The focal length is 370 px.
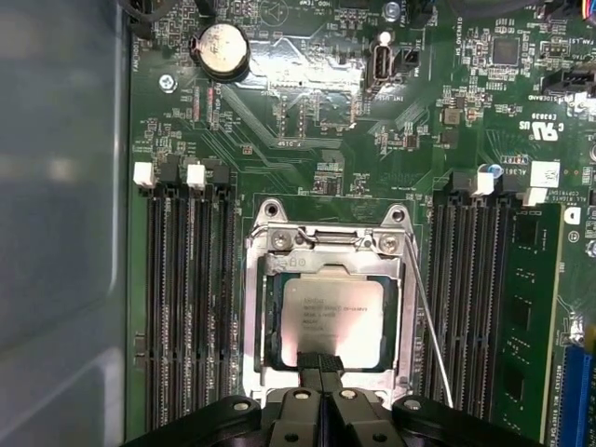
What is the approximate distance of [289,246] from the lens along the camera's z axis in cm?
16.0

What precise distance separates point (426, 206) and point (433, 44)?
0.07m

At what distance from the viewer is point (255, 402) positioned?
0.10m

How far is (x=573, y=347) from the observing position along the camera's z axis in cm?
17.0

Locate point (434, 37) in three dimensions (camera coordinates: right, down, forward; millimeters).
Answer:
(61, -84, 162)

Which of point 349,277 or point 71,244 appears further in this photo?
point 349,277

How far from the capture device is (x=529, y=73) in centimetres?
16.4

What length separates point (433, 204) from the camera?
166 millimetres

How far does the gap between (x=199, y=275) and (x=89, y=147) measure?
67 mm

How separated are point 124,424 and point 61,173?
0.12 metres

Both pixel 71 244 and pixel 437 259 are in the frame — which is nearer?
pixel 71 244

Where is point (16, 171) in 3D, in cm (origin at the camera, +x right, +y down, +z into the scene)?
(-7.7, -1.5, 9.9)

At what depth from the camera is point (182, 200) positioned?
157 mm

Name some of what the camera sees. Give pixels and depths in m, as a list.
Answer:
- cpu (332, 321): 0.160 m

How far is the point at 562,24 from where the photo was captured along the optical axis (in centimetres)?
16.3

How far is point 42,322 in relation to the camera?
11.2cm

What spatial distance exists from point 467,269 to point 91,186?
16.1cm

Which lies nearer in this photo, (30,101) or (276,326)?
(30,101)
